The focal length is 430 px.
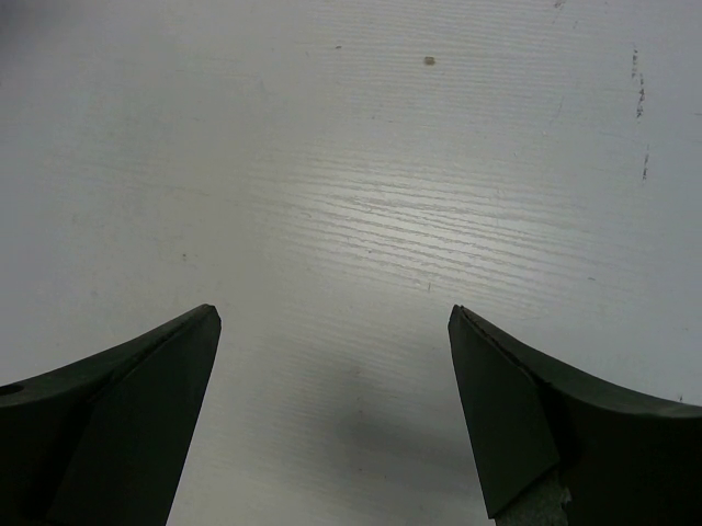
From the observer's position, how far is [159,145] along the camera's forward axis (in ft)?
0.912

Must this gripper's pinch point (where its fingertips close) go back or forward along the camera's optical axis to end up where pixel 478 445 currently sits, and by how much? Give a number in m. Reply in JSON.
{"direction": "back", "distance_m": 0.032}

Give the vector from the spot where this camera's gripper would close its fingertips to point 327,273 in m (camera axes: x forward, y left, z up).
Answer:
(0.097, 0.007, 0.014)

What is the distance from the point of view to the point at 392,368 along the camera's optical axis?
23.4 centimetres

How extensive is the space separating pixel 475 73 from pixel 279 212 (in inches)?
5.32

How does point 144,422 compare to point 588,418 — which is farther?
point 144,422

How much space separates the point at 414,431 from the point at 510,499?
0.456 ft

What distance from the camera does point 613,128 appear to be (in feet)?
0.714

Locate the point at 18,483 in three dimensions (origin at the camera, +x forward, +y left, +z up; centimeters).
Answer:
(6.3, 4.9, -3.2)

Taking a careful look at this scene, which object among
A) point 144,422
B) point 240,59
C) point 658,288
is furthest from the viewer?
point 240,59

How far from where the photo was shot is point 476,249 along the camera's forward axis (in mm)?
229

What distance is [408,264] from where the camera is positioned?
0.776ft

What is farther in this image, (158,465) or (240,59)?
(240,59)

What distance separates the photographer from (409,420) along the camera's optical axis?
0.230 meters

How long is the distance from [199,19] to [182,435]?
0.269 meters

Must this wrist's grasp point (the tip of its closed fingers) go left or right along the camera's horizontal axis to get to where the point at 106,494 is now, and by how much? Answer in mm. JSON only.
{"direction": "left", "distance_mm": 42}

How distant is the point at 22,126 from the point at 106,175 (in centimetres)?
8.5

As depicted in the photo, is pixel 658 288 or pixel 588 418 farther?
pixel 658 288

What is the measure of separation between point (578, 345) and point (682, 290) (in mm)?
55

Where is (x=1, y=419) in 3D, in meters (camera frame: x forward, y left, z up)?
(0.058, 0.048, -0.020)

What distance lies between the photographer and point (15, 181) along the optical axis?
30.2 centimetres

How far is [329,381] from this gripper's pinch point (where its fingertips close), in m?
0.103

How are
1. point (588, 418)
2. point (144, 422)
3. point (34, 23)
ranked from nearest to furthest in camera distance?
point (588, 418) < point (144, 422) < point (34, 23)

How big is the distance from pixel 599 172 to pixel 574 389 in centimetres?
17.9

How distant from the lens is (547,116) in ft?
0.739

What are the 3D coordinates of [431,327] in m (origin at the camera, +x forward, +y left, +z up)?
(0.231, -0.043, -0.031)

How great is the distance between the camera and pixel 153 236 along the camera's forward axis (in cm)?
27.4
